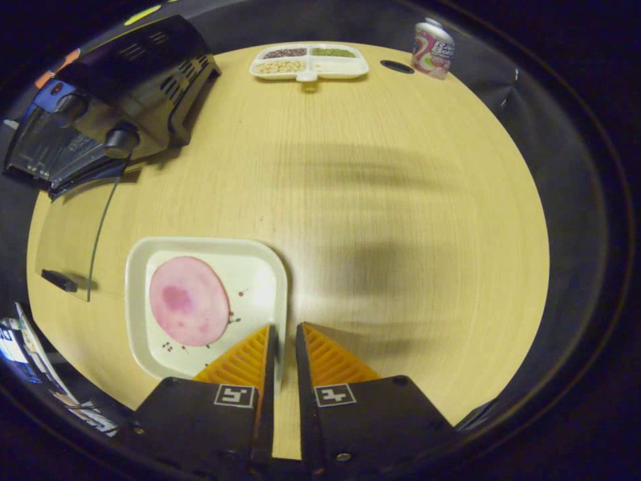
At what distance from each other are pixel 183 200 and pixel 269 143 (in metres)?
0.096

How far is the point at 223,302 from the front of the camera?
13.6cm

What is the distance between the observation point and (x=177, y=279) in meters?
0.138

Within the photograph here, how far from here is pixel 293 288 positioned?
5.61 inches

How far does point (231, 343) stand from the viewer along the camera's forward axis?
0.131 metres

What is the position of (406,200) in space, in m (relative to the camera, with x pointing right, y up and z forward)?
(0.068, 0.035, 0.154)

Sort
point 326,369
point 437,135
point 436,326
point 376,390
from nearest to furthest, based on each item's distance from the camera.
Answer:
point 376,390, point 326,369, point 436,326, point 437,135

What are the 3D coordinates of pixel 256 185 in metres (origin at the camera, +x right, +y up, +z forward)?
(-0.049, 0.050, 0.158)

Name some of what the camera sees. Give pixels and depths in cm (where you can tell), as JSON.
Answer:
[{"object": "white tray", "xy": [254, 280], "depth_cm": 14.2}, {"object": "divided snack dish", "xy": [308, 62]}, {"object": "drink can", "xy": [433, 40]}, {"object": "wooden table", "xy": [387, 200], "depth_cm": 15.4}, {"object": "oven", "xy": [133, 73]}]

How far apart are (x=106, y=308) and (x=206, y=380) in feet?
0.672

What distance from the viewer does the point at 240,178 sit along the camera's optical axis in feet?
0.526

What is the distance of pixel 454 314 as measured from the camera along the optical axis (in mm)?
136

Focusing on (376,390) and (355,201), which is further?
(355,201)

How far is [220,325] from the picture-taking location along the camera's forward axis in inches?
5.22

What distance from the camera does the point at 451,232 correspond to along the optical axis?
5.84 inches

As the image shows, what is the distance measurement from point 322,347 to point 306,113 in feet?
0.721

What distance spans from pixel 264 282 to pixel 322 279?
0.040 meters

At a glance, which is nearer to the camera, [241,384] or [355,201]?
[241,384]
